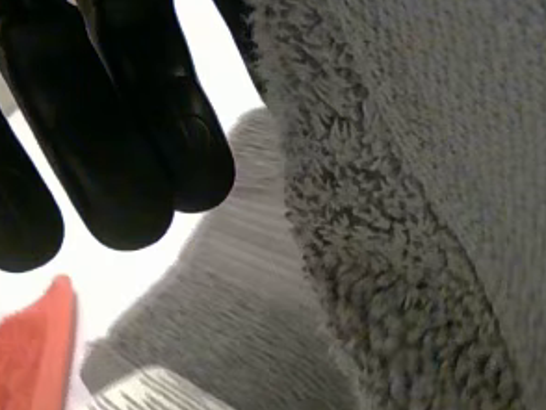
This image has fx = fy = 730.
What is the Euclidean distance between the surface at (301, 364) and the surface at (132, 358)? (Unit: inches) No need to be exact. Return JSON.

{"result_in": 3}

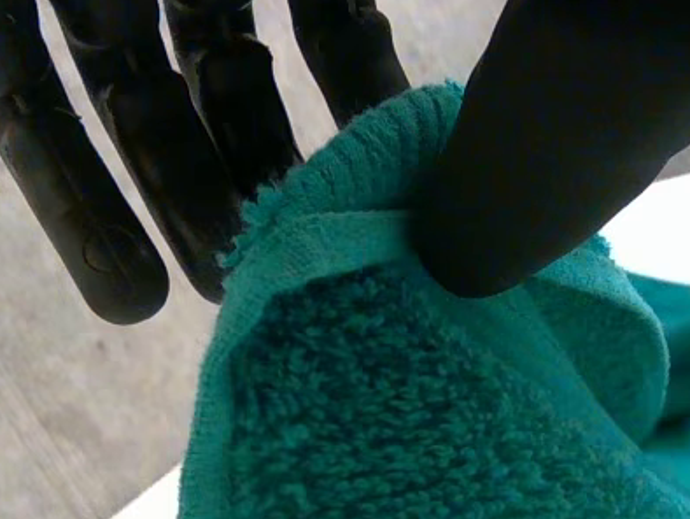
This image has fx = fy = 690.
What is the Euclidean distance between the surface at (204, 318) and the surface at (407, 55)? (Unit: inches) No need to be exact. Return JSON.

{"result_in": 20}

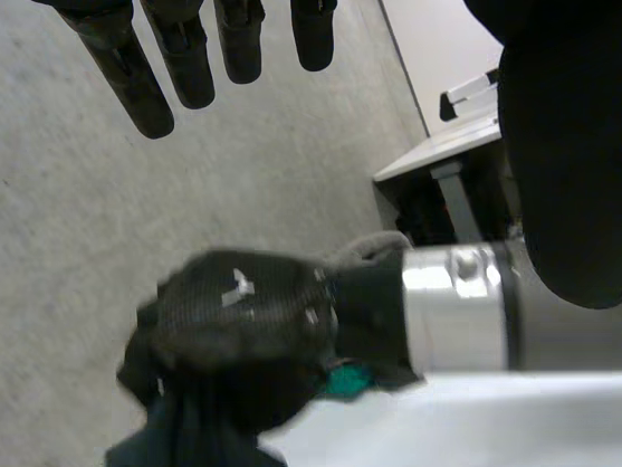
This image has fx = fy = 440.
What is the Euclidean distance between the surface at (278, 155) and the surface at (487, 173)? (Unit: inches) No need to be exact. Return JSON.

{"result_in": 44}

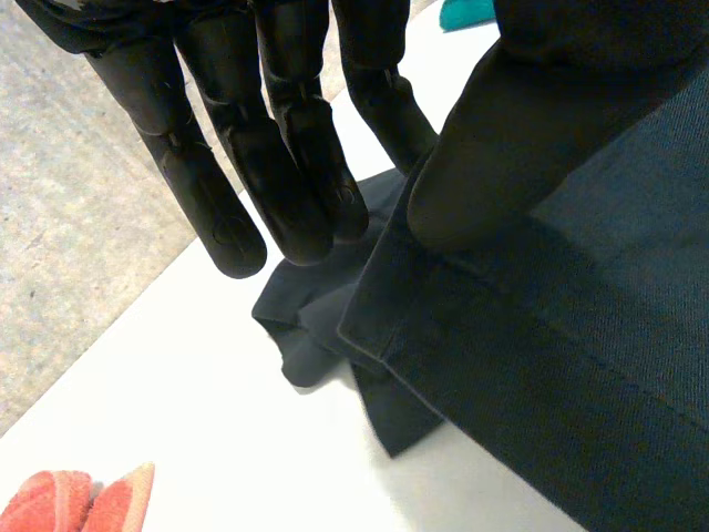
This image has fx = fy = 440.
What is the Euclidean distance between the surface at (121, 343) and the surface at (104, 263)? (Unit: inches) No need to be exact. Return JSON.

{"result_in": 5}

